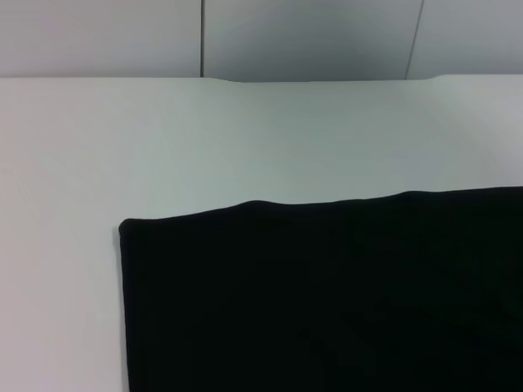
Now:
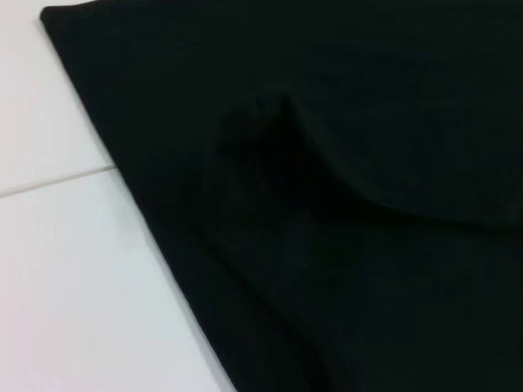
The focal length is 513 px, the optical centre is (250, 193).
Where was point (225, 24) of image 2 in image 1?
[291, 261]
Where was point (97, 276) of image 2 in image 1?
out of view
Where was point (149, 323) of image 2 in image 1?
out of view
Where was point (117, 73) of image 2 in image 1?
[167, 305]
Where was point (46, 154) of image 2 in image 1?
out of view
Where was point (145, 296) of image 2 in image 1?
out of view
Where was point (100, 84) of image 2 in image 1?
[145, 316]
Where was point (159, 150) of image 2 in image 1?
out of view
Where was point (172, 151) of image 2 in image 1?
out of view
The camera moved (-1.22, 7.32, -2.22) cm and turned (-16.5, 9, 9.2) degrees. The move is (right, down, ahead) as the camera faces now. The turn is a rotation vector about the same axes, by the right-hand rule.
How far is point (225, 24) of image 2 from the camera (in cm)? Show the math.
In image 1: (291, 261)
Lens distortion: small
Corrected for the turn = (291, 261) rotated by (16.5, -9, -9.2) degrees = (208, 112)
Disparity in y = 112 - 24 = 88 px
Pixels from centre = 112 - 193 = -81 px
Depth = (focal length * move down - pixels from centre * move ahead) / disparity = (513 * 7.32 - (-81) * (-2.22)) / 88 = (3755.16 - 179.82) / 88 = 3575.34 / 88 = 40.6 cm
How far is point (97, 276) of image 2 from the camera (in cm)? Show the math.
In image 1: out of view, so can't triangulate
Depth ≈ 25.3 cm
